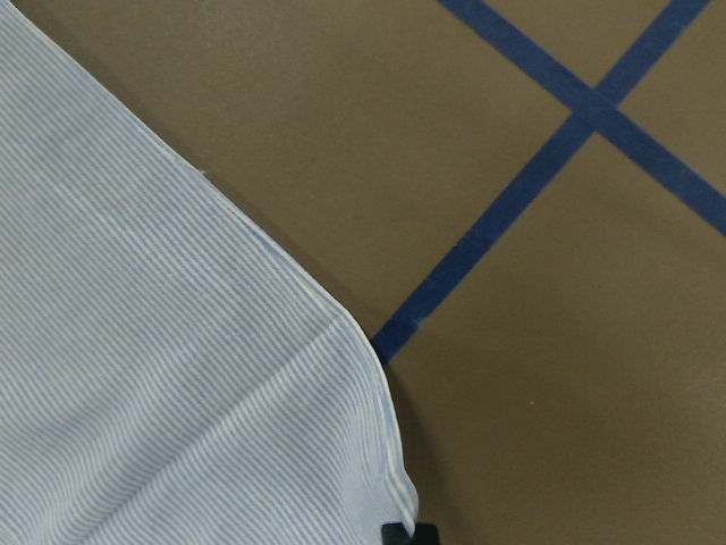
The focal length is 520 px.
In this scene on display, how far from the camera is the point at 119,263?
201 millimetres

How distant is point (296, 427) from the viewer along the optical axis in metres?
0.19

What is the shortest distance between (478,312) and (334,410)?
0.205 ft

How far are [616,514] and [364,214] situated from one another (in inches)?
5.33

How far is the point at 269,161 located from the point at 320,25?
2.12 inches

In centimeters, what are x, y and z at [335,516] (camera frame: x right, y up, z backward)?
(-1.1, -8.8, -18.9)

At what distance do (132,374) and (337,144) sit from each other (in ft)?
0.38

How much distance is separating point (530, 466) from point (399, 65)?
150 millimetres

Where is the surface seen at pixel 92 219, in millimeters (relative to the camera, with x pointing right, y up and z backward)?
(-106, 20, -204)

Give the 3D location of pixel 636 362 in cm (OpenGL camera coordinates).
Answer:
(9.3, -3.1, -17.8)

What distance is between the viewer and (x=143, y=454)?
0.20 meters

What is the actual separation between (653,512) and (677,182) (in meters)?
0.11

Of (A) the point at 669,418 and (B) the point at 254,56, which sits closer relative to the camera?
(A) the point at 669,418

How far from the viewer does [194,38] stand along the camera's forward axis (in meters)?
0.20

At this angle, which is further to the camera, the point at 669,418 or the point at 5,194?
the point at 5,194

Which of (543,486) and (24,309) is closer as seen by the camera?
(543,486)

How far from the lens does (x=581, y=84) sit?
182mm

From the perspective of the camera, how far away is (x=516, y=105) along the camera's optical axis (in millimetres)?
185

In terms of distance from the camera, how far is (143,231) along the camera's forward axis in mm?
201

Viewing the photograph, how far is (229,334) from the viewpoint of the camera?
0.640 ft

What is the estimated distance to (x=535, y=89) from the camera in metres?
0.18
